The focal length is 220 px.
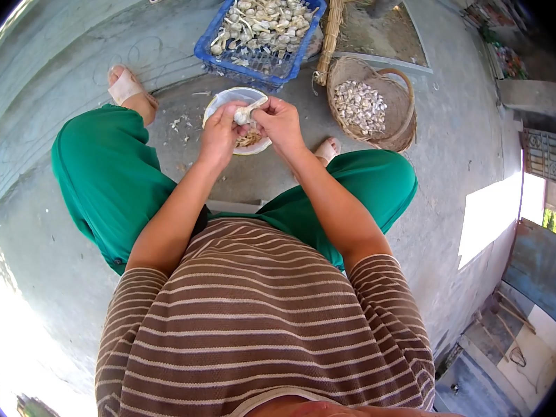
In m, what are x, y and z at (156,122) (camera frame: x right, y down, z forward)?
(-0.454, -0.332, 0.671)

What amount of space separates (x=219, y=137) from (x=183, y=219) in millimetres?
145

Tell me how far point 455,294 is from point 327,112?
2.220 metres

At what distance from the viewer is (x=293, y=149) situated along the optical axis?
34.8cm

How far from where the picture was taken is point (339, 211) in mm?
348

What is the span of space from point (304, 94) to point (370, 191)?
56.1 cm

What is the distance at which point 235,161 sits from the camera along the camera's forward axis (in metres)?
0.782

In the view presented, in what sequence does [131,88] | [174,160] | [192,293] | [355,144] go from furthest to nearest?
1. [355,144]
2. [174,160]
3. [131,88]
4. [192,293]

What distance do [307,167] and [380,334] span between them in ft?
0.886

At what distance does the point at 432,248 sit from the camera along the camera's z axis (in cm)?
120.7

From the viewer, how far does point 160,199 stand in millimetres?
334

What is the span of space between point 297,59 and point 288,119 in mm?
292

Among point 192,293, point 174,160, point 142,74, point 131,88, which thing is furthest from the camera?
point 174,160

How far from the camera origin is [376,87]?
77.5 centimetres

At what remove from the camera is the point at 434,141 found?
3.218 ft

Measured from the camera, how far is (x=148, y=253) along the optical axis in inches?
11.05

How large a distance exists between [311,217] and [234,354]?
0.334 metres

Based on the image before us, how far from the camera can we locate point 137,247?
0.286 m

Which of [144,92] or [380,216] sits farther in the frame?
[144,92]

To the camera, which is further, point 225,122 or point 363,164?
point 363,164

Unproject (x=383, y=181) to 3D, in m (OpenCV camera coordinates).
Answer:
(0.203, -0.053, 0.376)

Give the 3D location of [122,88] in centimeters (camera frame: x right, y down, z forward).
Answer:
(-44.3, -35.5, 42.6)

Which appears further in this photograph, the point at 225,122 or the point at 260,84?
the point at 260,84
